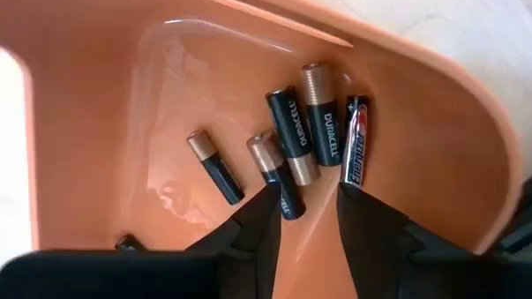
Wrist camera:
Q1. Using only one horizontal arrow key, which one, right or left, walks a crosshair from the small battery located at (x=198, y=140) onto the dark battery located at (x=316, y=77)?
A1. Right.

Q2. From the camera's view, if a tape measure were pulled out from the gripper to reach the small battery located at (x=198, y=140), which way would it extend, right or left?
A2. Left.

